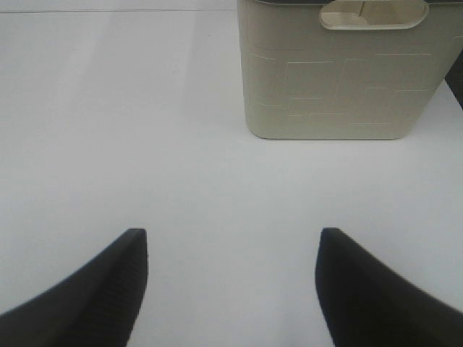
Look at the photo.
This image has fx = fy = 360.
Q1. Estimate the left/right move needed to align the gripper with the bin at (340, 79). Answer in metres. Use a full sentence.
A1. With respect to the gripper tips, the lateral displacement of the bin at (340, 79) is 0.110 metres right.

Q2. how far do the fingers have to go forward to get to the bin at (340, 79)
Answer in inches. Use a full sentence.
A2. Moving straight along its axis, the tool tip reaches the level of the bin at (340, 79) after 9.9 inches.

